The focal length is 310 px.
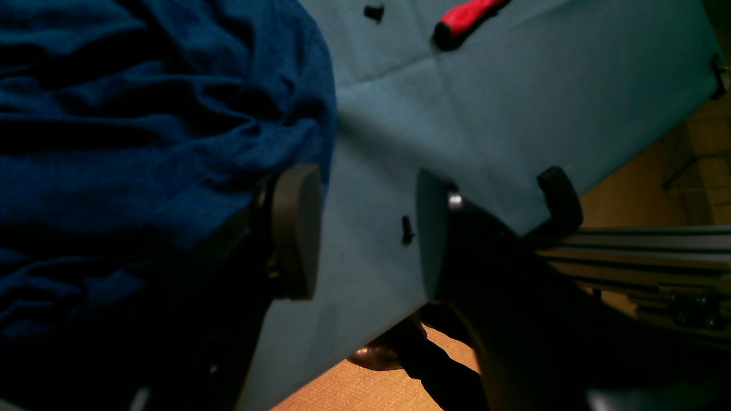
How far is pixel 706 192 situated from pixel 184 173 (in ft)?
6.95

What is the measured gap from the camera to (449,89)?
25.4cm

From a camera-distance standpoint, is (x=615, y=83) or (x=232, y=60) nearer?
(x=232, y=60)

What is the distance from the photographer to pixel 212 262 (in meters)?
0.07

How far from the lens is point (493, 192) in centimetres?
26.4

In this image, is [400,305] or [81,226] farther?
[400,305]

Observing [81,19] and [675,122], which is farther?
[675,122]

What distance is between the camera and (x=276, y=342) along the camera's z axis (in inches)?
7.72

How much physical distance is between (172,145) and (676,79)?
1.752ft

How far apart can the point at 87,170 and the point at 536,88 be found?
34.3 centimetres

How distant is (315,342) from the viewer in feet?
0.67

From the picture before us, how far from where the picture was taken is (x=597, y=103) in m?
0.32

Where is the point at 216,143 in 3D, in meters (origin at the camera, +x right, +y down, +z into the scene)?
(-0.090, -0.037, 0.186)

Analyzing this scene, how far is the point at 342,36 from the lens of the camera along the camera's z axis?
22.3cm

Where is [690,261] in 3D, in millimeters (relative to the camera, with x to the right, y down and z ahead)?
(278, 48, 265)

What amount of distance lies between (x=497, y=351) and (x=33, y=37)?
0.814 ft

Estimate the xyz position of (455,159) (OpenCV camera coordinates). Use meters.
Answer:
(0.071, -0.037, 0.252)

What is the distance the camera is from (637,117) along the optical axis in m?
0.34

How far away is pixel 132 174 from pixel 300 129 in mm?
97

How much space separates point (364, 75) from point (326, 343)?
19.0cm

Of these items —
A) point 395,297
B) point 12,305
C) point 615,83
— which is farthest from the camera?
point 615,83

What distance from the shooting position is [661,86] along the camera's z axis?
0.36 metres

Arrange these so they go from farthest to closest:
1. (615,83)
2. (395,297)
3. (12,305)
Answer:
(615,83) → (395,297) → (12,305)
